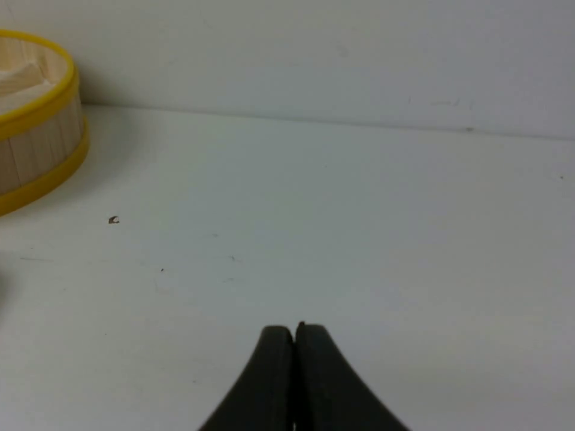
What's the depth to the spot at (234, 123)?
20.7 inches
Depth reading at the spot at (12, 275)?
13.5 inches
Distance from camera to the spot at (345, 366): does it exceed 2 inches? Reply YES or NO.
YES
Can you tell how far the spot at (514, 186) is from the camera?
17.9 inches
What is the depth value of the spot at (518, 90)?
20.1 inches
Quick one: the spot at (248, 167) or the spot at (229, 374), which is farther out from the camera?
the spot at (248, 167)
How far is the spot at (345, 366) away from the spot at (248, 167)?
14.7 inches
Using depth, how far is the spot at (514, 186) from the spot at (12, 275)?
15.1 inches
